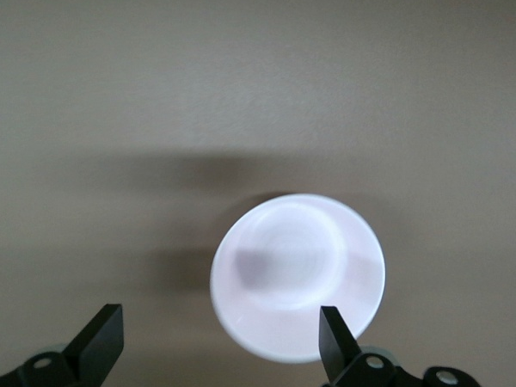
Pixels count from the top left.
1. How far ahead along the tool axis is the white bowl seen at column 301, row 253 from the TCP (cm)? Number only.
10.8
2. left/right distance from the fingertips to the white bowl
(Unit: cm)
5.7 right
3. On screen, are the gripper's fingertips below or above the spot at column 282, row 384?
above
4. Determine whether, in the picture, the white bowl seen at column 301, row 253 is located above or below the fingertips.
above
